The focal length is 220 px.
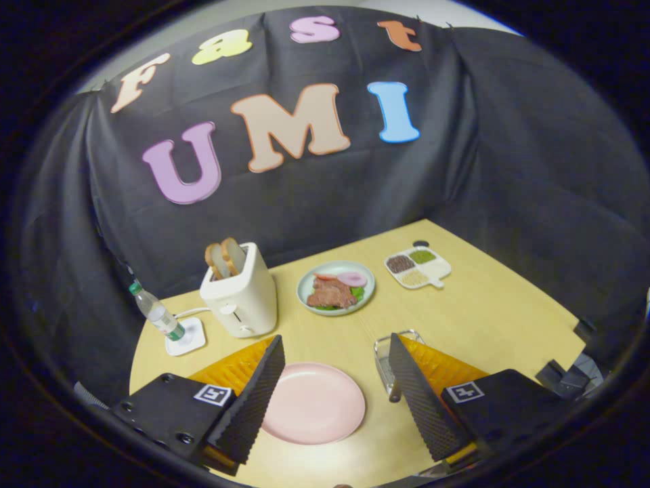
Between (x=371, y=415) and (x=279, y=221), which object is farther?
(x=279, y=221)

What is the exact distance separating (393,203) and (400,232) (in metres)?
0.137

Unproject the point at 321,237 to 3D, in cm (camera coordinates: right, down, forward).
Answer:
(-1.5, -2.8, 83.4)

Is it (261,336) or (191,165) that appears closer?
(261,336)

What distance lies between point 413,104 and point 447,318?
2.761 ft

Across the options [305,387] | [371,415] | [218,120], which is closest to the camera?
[371,415]

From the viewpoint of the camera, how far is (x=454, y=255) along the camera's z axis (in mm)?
597

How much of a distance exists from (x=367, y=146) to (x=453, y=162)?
39.3cm

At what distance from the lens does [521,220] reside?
63.9 centimetres

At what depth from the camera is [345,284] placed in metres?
0.530

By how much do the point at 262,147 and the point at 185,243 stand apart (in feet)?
1.583

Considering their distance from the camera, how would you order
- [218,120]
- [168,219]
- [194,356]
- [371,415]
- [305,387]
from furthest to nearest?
[168,219] → [218,120] → [194,356] → [305,387] → [371,415]

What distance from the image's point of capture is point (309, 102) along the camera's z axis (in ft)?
1.919

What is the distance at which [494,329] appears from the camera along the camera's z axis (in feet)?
1.081

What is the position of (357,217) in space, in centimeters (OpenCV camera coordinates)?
(12.0, -11.6, 82.5)

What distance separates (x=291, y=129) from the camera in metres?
0.624

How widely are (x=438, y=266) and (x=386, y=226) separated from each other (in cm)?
34.9

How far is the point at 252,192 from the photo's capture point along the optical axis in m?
0.704

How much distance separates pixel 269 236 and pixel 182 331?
478mm

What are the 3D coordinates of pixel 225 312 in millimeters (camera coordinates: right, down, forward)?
(-198, 149, 384)

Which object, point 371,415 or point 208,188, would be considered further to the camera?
point 208,188

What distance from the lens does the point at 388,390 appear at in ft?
0.930

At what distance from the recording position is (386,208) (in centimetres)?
82.4
